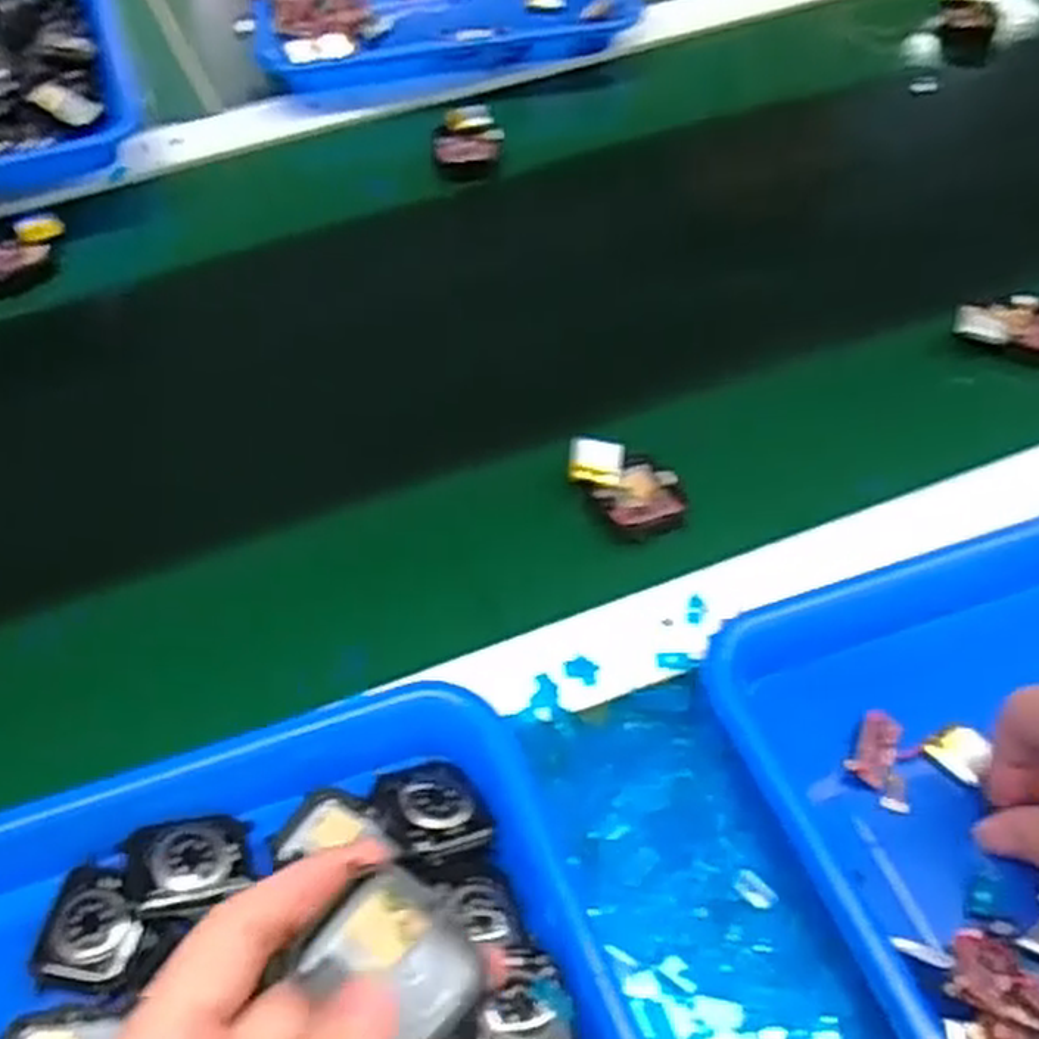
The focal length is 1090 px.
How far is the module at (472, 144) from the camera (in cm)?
66.5
